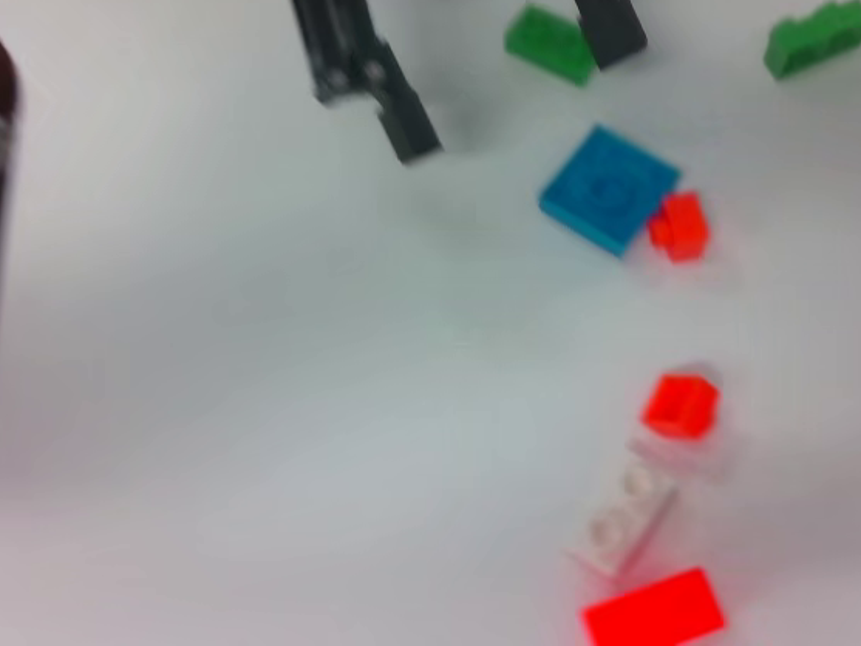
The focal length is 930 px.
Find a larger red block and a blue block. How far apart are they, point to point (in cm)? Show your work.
Larger red block: at (654, 611), depth ≈ 23.2 cm
Blue block: at (608, 189), depth ≈ 28.4 cm
Difference in the image plane ≈ 10.9 cm
Depth difference = 28.4 − 23.2 = 5.2 cm
Straight-line distance = √(difference in the image plane² + depth difference²) = √(10.9² + 5.2²) = 12.1 cm
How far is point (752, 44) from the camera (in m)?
0.315
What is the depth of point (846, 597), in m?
0.243
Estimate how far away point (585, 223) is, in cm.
28.1
